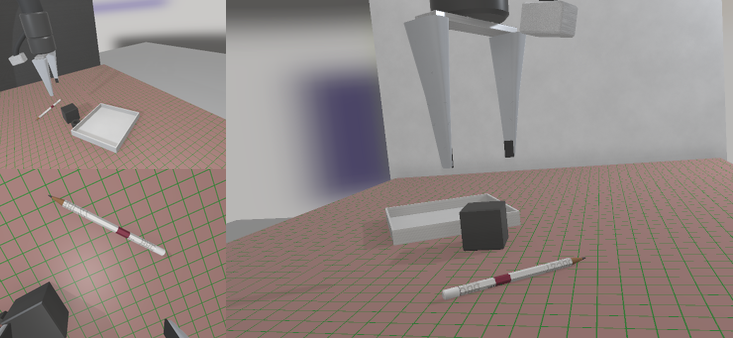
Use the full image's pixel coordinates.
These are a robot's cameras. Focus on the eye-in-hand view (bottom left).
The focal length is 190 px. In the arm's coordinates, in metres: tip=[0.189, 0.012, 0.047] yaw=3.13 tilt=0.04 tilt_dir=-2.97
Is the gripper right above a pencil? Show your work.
Pencil: pixel (109, 225)
Where the gripper would land: (84, 269)
Gap right in the picture ≈ 0.025 m
Gap up in the picture ≈ 0.047 m
Picture right, in the arm's axes = (cos(yaw), sin(yaw)) = (cos(3.13), sin(3.13)) = (-1.000, 0.012)
Picture up, in the arm's axes = (-sin(yaw), cos(yaw)) = (-0.012, -1.000)
Move = gap right × picture right + gap up × picture up = 0.025 × (-1.000, 0.012) + 0.047 × (-0.012, -1.000) = (-0.026, -0.047) m
New position = tip + move = (0.189, 0.012) + (-0.026, -0.047) = (0.163, -0.035) m
Length of the move = √((-0.026)² + (-0.047)²) = 0.054 m
Lined up (within 0.02 m)? 0.054 ≥ 0.02, so no
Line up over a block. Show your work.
Block: pixel (37, 320)
Where the gripper would land: (84, 269)
Gap right in the picture ≈ -0.042 m
Gap up in the picture ≈ -0.028 m
Picture right, in the arm's axes = (cos(yaw), sin(yaw)) = (cos(3.13), sin(3.13)) = (-1.000, 0.012)
Picture up, in the arm's axes = (-sin(yaw), cos(yaw)) = (-0.012, -1.000)
Move = gap right × picture right + gap up × picture up = -0.042 × (-1.000, 0.012) + (-0.028) × (-0.012, -1.000) = (0.042, 0.027) m
New position = tip + move = (0.189, 0.012) + (0.042, 0.027) = (0.231, 0.039) m
Length of the move = √(0.042² + 0.027²) = 0.050 m
Lined up before moving (within 0.02 m)? 0.050 ≥ 0.02, so no
